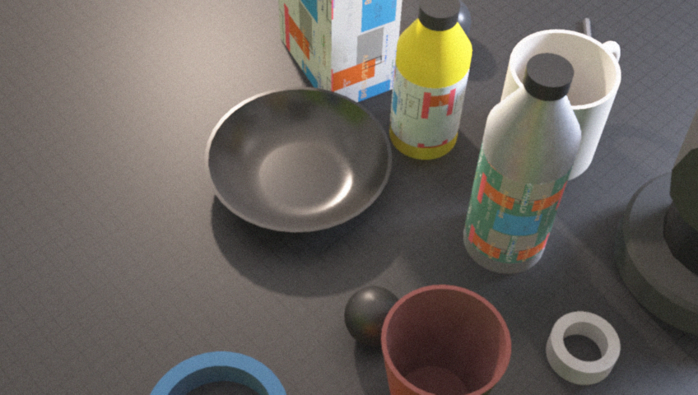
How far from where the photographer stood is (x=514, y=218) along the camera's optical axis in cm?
66.0

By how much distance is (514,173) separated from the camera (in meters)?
0.622

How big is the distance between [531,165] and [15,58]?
1.623 ft

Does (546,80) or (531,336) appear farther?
(531,336)

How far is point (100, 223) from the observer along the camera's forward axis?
0.738 m

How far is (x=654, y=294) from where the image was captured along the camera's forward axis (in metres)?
0.680

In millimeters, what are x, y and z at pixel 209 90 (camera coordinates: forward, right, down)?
(826, -124, -95)

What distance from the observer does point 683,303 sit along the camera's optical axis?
0.667 meters

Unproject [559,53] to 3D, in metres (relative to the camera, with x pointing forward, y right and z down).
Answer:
(0.766, 0.173, -0.118)

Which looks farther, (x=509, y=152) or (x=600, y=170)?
(x=600, y=170)

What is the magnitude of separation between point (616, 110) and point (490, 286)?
224 mm

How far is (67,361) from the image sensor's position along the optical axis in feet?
2.184

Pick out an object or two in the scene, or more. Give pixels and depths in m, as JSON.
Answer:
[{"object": "bowl", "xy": [298, 159], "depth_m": 0.776}]

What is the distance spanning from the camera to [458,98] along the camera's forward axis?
0.737 metres

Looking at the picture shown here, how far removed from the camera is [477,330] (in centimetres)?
61.6

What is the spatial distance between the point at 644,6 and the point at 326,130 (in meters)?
0.351

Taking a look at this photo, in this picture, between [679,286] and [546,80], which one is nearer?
[546,80]

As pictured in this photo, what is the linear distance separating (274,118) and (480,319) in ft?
0.914
